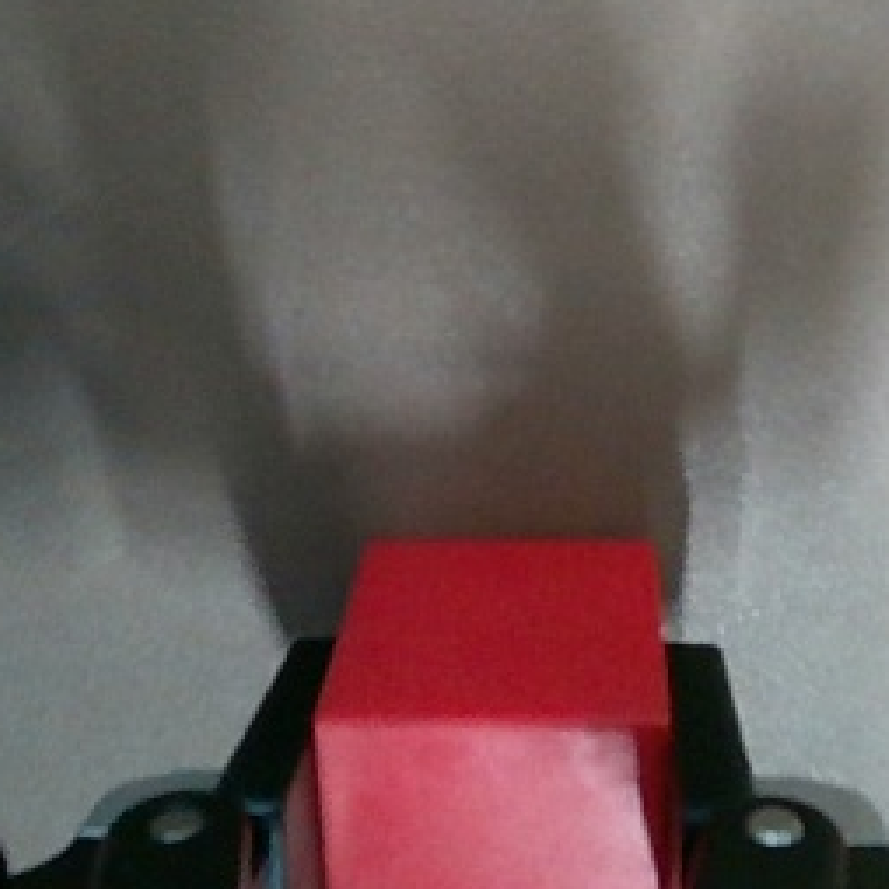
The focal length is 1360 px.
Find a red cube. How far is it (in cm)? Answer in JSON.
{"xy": [495, 705], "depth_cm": 13.5}
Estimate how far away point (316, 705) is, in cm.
13.6
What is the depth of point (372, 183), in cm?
14.5
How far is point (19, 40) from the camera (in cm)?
13.8
